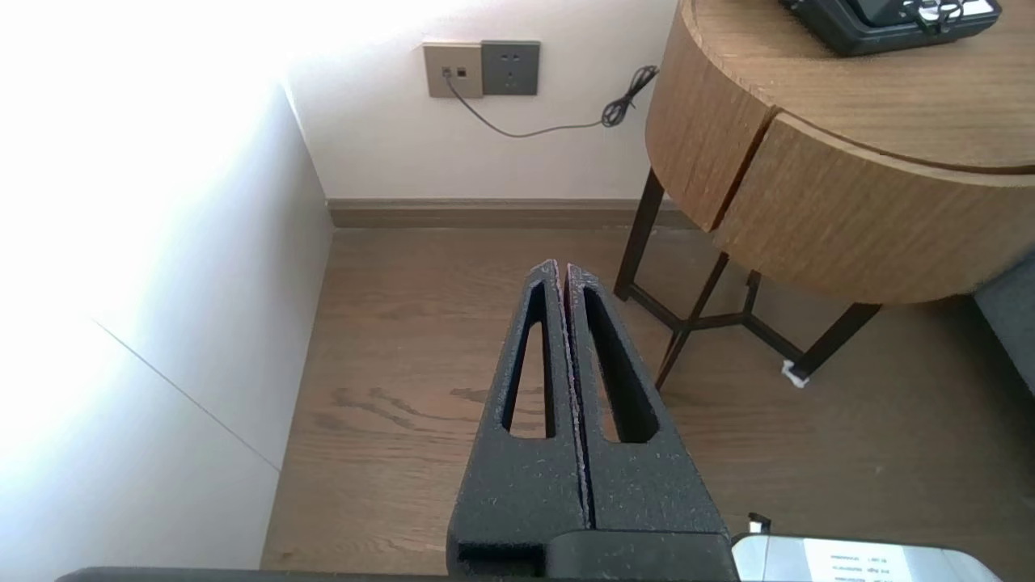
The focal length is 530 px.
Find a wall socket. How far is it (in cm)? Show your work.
Position in the image: (454, 57)
Edges: (426, 70), (481, 70)
Apparent span = 481 - 426 = 55 px
True span: about 8.5 cm
Depth = focal length * true span / apparent span = 530 * 8.5 / 55 = 81.9 cm
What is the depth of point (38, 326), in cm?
39.4
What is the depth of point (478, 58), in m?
0.794
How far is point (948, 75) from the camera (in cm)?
45.3
